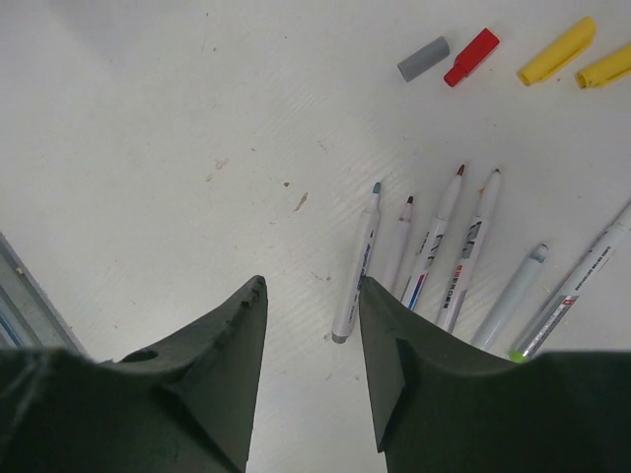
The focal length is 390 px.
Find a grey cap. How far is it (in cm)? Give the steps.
Position in the image: (430, 54)
Edge pixels: (402, 73), (447, 44)
Size in pixels = √((447 − 402)² + (73 − 44)²) = 54 px
Actual size ≈ 3.1 cm
Depth = focal length × actual size ÷ size in pixels = 390 × 3.1 ÷ 54 = 22.4 cm
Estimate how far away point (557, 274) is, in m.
0.234
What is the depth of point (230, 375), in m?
0.085
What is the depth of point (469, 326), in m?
0.250
